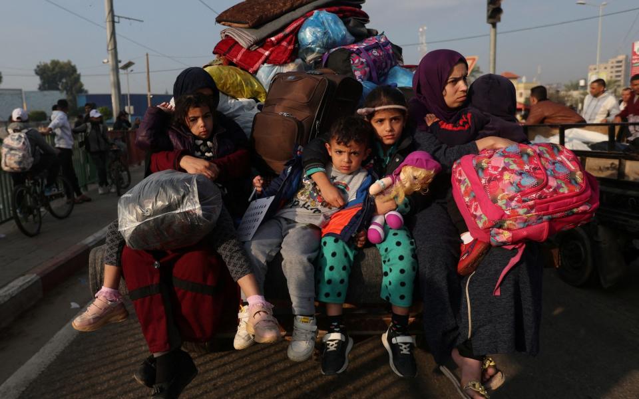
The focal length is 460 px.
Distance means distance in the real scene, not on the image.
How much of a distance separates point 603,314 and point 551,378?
55.0 inches

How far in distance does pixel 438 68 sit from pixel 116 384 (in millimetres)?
2928

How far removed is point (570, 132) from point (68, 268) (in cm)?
612

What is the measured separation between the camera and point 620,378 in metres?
3.05

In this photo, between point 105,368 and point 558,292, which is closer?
point 105,368

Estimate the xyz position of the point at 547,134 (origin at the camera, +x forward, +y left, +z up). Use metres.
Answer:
(5.30, -2.63, 0.75)

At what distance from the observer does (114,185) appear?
35.7 ft

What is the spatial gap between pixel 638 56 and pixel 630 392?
19473 mm

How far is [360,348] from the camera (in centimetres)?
349

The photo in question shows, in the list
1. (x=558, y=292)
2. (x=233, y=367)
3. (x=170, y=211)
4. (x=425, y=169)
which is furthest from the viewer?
(x=558, y=292)

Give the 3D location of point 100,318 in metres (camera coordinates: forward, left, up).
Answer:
(2.19, 1.04, -0.56)

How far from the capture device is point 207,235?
7.38 ft

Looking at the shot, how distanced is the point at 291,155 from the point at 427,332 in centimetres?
147

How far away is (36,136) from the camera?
6.91 meters

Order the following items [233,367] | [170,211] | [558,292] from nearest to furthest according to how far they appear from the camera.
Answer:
[170,211] → [233,367] → [558,292]

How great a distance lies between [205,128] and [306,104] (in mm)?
773

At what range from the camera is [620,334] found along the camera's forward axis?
3.66 m

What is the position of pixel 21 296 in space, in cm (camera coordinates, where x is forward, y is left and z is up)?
(443, 286, -94)

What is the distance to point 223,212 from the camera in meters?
2.35

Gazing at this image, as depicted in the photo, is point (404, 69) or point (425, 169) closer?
point (425, 169)

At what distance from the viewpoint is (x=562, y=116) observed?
598 centimetres

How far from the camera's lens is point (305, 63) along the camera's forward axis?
4.77 meters
